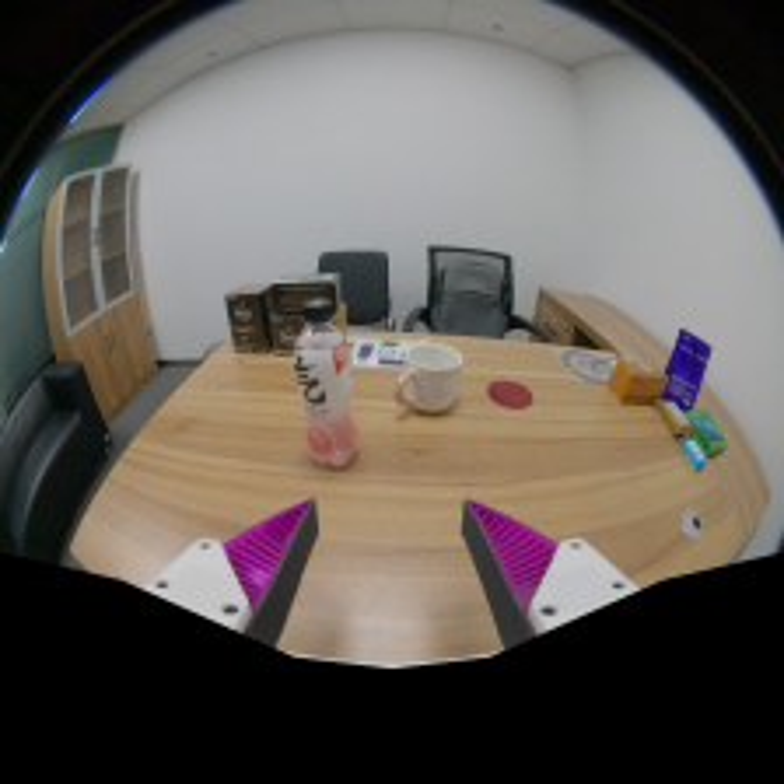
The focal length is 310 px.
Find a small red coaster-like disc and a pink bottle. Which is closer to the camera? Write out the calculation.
Small red coaster-like disc: pixel (505, 393), depth: about 54.3 cm
Pink bottle: pixel (323, 355), depth: about 29.9 cm
Comparison: 29.9 < 54.3
Answer: pink bottle
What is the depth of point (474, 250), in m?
1.34
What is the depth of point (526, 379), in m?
0.59
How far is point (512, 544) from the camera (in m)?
0.10
